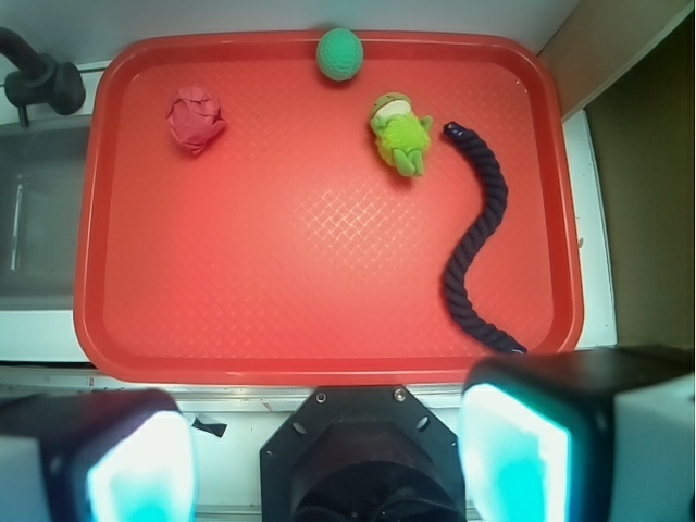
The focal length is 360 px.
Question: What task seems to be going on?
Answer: Picking up small objects from a tray.

Question: depth from camera for the yellow-green plush toy at (401, 135)
Answer: ~283 millimetres.

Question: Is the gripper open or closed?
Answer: The gripper is open.

Question: Determine the distance from point (30, 187) to the green ball at (339, 52).
Answer: ~298 millimetres.

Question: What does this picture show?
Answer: A robot gripper is over a red tray holding a crumpled reddish ball, a green ball, a yellow-green plush toy and a dark twisted rope, with part of a sink to the left.

